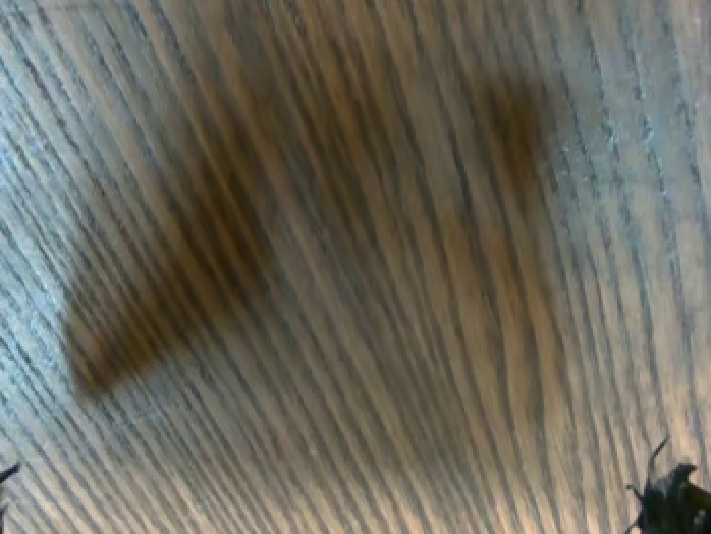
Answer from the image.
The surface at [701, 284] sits 10.9 cm from the camera.
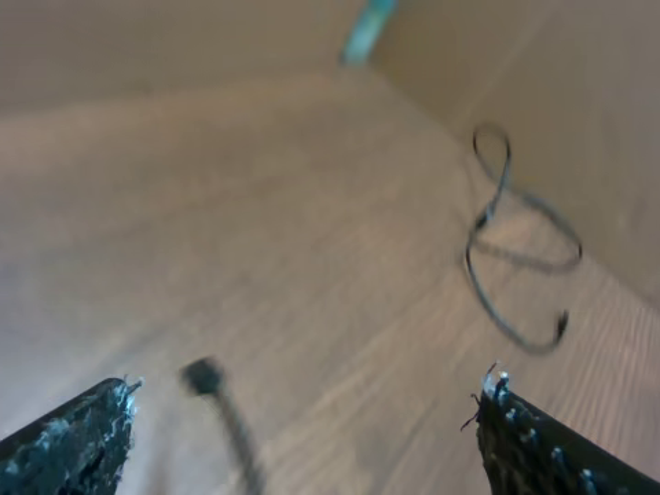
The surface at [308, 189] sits 51.8 cm from the camera.
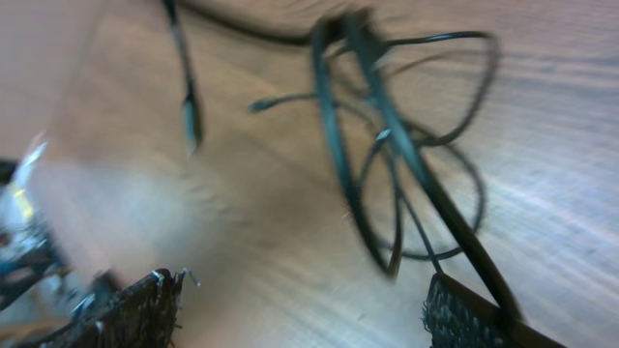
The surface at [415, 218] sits 28.3 cm from the camera.
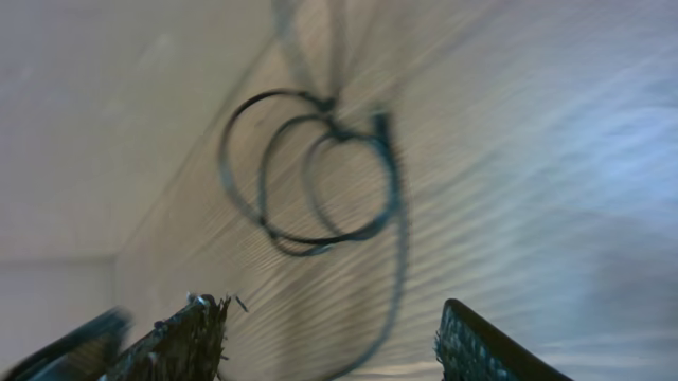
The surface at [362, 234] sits 30.5 cm from the camera.
